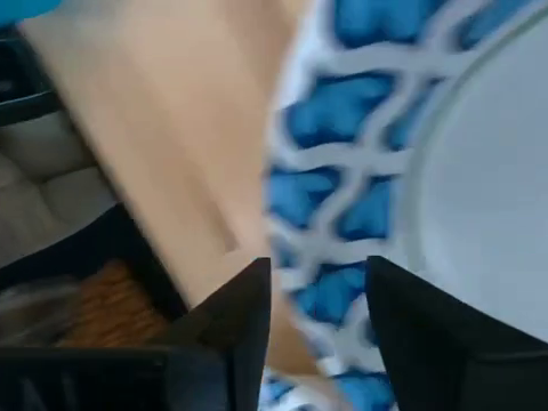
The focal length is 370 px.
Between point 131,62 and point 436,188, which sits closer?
point 436,188

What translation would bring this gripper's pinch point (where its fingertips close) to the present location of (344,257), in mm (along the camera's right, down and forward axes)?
(10, -3, 7)

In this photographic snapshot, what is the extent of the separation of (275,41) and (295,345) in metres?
0.131

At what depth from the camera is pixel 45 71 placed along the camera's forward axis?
0.820 ft

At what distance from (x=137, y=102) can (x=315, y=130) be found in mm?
141

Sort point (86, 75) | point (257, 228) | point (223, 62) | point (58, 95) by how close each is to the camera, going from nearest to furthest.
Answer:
point (223, 62) → point (257, 228) → point (86, 75) → point (58, 95)

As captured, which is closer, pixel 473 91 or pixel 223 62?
pixel 473 91

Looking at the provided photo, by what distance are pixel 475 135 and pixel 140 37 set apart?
0.505ft

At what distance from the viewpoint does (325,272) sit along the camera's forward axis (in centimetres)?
11.5

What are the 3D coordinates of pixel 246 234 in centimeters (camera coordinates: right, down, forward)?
(-1.4, 1.5, 18.5)

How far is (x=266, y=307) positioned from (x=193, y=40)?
0.120 m

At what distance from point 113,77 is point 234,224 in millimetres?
107

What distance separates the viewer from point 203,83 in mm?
162

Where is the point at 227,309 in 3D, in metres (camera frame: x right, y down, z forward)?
(-0.009, 0.020, 0.071)

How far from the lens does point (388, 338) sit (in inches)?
3.40

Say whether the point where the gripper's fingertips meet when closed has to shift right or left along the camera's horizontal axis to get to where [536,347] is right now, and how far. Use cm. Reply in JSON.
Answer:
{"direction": "right", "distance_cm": 2.8}

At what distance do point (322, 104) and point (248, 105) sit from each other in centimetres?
6.8

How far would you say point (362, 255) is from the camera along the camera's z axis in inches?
4.67

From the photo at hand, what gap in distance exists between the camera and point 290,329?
0.171 metres

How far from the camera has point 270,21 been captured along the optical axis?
0.423 feet

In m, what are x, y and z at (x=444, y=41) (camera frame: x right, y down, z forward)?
(0.040, -0.038, 0.084)

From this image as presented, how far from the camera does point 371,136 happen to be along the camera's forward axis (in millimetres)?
100

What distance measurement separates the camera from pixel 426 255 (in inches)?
4.88

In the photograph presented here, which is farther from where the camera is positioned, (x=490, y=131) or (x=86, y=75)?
(x=86, y=75)

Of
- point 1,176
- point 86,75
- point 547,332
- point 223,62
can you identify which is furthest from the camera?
point 1,176

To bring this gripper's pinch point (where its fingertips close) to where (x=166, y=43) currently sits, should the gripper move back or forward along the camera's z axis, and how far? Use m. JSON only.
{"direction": "forward", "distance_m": 0.058}

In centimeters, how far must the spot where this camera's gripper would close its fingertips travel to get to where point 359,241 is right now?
1.8
